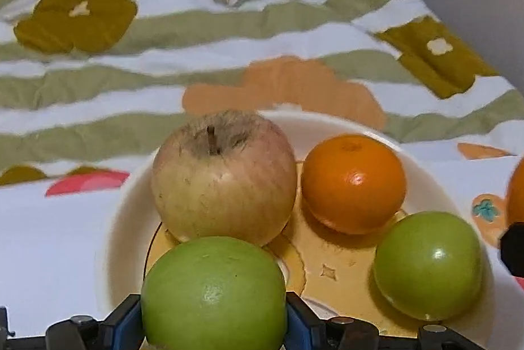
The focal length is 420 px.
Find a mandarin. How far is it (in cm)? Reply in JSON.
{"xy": [352, 178], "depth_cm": 20.6}
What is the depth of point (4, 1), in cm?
80.3
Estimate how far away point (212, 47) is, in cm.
65.1
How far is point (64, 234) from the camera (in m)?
0.240
